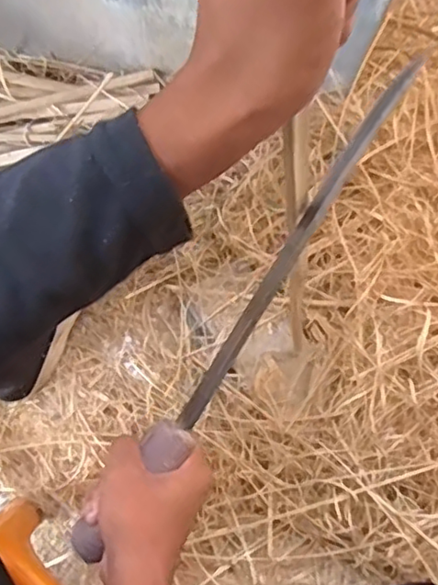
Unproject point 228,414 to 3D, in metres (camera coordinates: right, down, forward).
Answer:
(0.011, 0.153, 0.755)

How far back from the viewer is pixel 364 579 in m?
0.751

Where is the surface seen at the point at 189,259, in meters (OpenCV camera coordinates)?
(-0.042, -0.045, 0.843)

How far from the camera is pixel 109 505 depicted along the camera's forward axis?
0.377 m

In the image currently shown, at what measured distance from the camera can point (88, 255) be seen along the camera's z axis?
25.4 cm

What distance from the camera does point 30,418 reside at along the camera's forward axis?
794 mm

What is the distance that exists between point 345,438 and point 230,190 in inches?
14.31

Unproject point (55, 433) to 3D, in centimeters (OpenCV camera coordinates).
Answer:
(-21.7, 18.8, 78.4)

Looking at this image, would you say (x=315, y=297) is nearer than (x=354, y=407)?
No

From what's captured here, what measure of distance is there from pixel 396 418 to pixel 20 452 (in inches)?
18.50

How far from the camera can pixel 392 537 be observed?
0.690 meters

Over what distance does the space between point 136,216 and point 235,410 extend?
0.538 m

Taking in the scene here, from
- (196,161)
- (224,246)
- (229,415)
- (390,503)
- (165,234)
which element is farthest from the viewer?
(224,246)

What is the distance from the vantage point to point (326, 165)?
33.26 inches

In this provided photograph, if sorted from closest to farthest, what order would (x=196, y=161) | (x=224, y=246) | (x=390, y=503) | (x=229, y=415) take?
(x=196, y=161)
(x=390, y=503)
(x=229, y=415)
(x=224, y=246)

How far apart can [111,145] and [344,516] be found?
0.565m

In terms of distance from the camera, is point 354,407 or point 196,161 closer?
point 196,161

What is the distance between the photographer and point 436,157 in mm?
831

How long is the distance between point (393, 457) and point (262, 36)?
0.573m

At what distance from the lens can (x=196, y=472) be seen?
0.410 meters

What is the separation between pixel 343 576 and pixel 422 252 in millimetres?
421

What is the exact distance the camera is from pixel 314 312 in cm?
81.2
